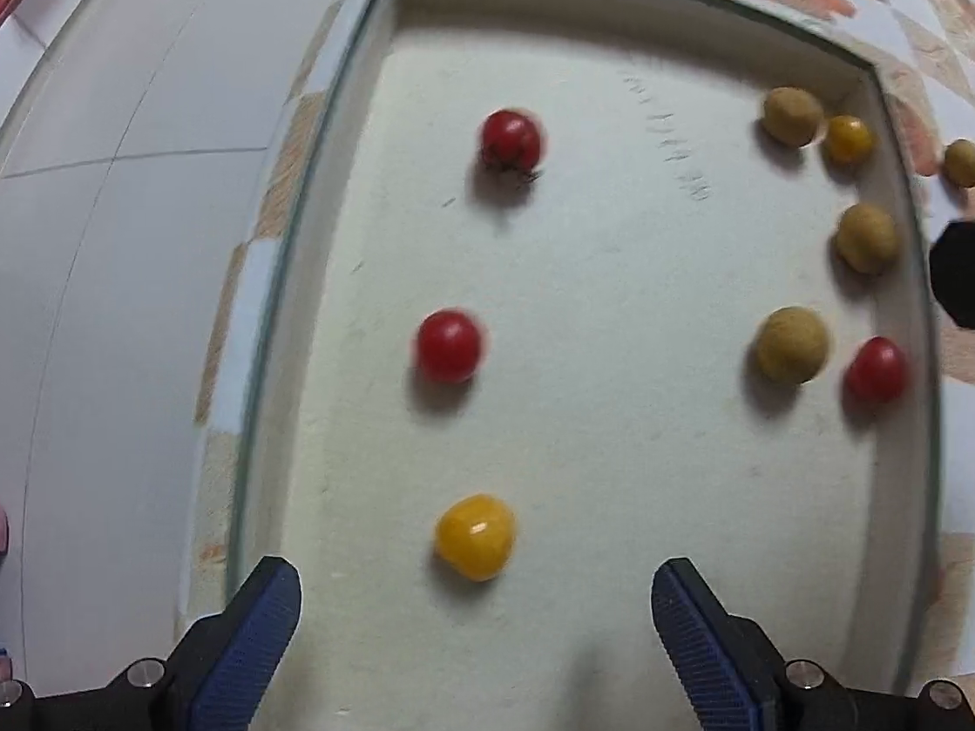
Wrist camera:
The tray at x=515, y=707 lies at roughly 14.8 centimeters from the camera.
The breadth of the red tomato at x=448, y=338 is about 1.8 centimeters.
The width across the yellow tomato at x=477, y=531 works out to 2.1 centimeters.
